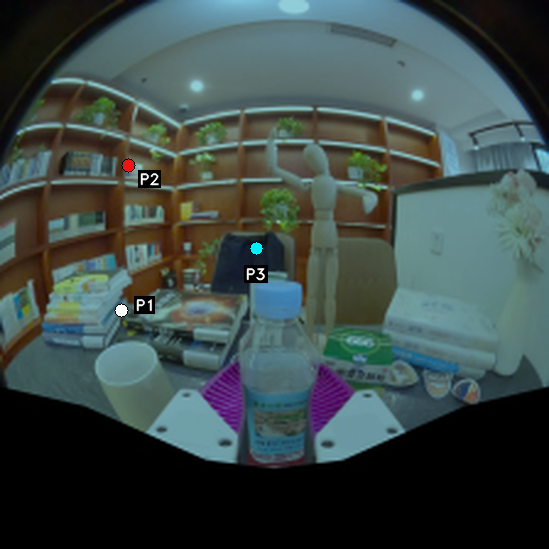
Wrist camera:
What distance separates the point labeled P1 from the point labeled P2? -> 1.84 m.
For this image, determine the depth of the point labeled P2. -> 1.46 m.
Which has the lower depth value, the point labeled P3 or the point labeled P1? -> The point labeled P1.
